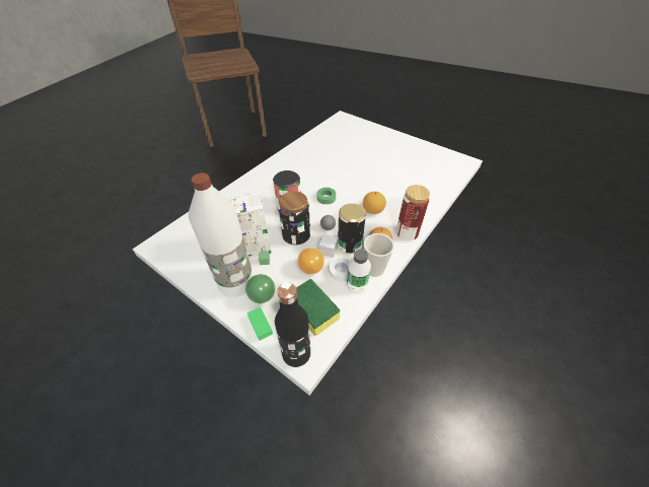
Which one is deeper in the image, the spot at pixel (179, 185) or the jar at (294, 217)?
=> spot at pixel (179, 185)
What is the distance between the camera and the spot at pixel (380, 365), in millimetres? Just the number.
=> 1297
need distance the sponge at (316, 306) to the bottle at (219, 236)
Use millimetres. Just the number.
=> 252
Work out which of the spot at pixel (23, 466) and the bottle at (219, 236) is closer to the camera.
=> bottle at (219, 236)
